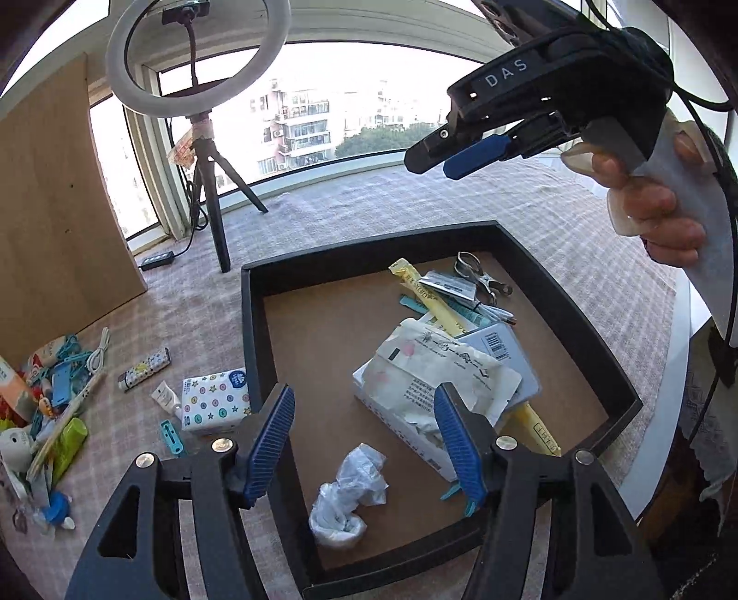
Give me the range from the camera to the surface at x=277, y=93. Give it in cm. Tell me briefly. The estimated depth of the surface at x=277, y=93 from the camera is 39.6 cm.
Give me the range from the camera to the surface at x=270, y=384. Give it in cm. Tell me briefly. The estimated depth of the surface at x=270, y=384 from the camera is 23.4 cm.
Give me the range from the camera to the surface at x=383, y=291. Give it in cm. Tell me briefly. The estimated depth of the surface at x=383, y=291 from the camera is 33.5 cm.
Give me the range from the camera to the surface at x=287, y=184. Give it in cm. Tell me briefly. The estimated depth of the surface at x=287, y=184 from the camera is 51.1 cm.
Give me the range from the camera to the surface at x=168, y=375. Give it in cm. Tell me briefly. The estimated depth of the surface at x=168, y=375 from the camera is 25.5 cm.
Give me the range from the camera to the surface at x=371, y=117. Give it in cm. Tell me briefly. The estimated depth of the surface at x=371, y=117 from the camera is 53.0 cm.
